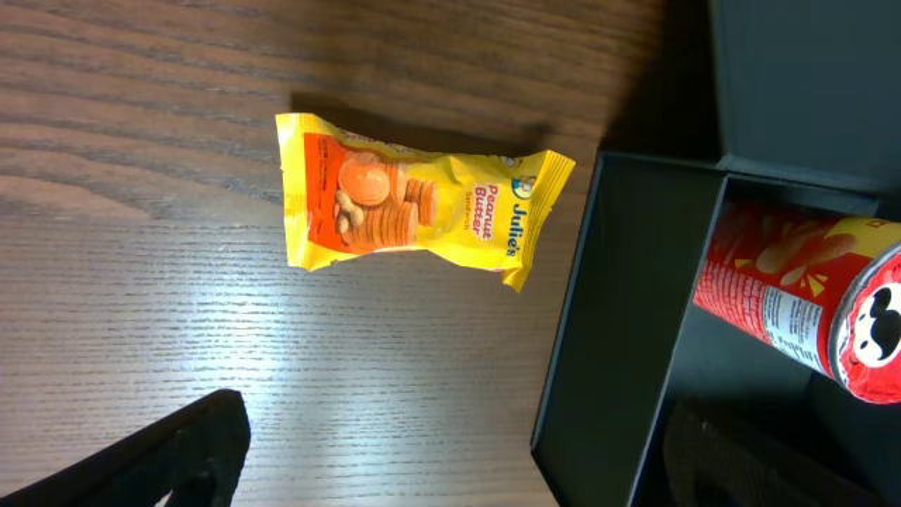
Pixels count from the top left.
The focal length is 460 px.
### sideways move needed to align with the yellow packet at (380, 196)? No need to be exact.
Left 28 millimeters

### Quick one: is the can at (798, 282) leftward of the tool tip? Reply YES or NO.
NO

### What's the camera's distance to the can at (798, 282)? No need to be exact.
177 millimeters

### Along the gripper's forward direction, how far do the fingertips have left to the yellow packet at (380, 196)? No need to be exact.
104 millimeters

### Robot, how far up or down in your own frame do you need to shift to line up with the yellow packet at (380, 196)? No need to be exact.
Up 12 millimeters

